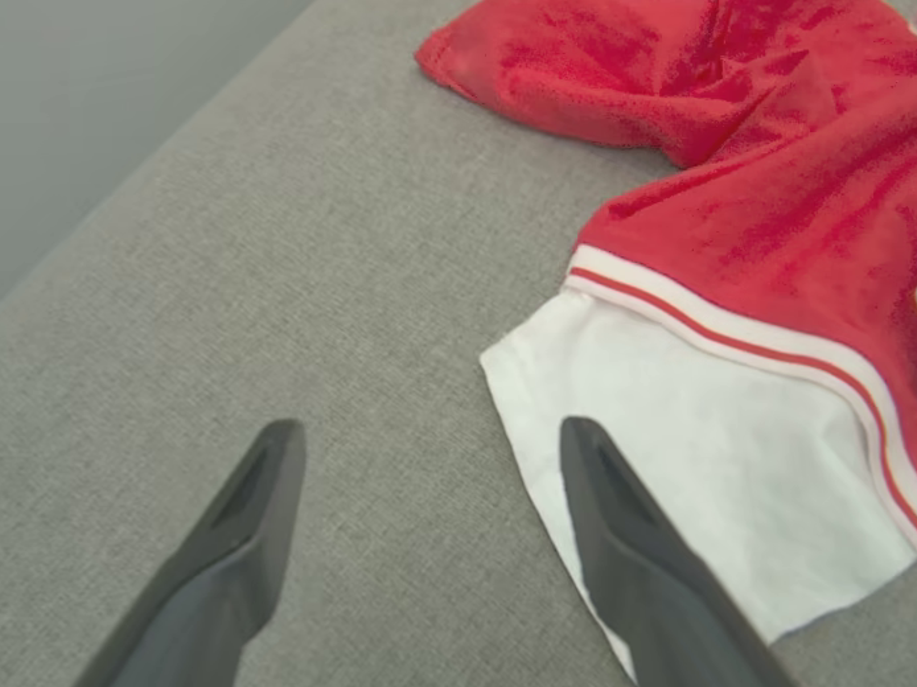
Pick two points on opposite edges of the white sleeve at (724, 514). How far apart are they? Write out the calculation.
True span ≈ 11.7 cm
Opposite edges: (613, 305), (787, 633)
Span in pixels = √((787 − 613)² + (633 − 305)²) = 371 px
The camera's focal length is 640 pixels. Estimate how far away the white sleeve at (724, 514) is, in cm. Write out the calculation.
Depth = focal length × true span / span in pixels = 640 × 11.7 / 371 = 20.2 cm
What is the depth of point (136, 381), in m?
0.269
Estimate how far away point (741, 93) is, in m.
0.242
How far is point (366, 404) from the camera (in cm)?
24.3
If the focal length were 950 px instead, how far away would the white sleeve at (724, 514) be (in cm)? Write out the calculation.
Depth = focal length × true span / span in pixels = 950 × 11.7 / 371 = 30.0 cm
